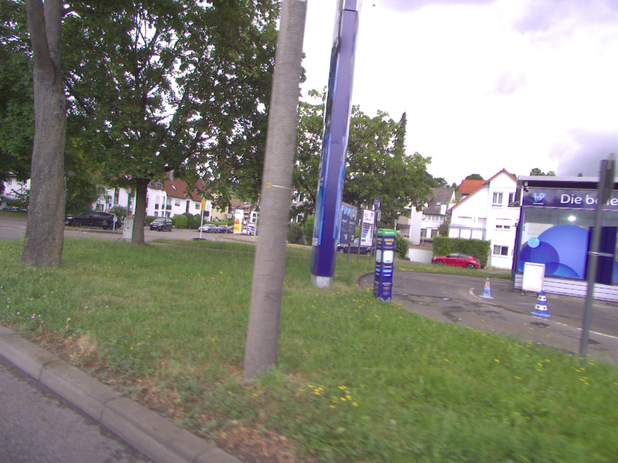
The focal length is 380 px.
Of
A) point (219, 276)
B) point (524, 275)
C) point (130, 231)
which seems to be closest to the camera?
point (219, 276)

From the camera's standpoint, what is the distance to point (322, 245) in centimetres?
881

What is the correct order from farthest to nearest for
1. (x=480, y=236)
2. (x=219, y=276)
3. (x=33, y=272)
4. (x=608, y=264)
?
(x=480, y=236) > (x=219, y=276) > (x=33, y=272) > (x=608, y=264)

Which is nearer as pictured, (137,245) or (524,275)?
(524,275)

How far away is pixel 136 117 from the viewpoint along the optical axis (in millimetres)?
11080

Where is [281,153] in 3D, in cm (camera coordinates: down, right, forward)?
(-66, -23, 342)

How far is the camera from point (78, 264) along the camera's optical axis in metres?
7.97

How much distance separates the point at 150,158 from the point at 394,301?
7.87 metres

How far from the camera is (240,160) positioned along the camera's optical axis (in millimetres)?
13123

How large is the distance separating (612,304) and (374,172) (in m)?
12.6

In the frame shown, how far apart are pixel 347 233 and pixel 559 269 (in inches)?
305

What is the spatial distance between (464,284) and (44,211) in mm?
13170

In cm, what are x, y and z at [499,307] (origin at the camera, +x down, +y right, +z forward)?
(193, 503, 972)

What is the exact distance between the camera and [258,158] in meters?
13.6

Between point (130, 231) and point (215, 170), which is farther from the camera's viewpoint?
point (130, 231)

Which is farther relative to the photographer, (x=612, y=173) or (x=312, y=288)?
(x=312, y=288)

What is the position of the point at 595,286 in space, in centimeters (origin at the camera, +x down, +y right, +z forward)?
(62, 338, 426)

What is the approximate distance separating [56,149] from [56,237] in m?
1.58

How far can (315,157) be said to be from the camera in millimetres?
24566

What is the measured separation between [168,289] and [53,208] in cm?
274

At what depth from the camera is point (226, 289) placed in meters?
7.30

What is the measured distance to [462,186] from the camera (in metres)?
43.4

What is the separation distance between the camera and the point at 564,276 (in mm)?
12930
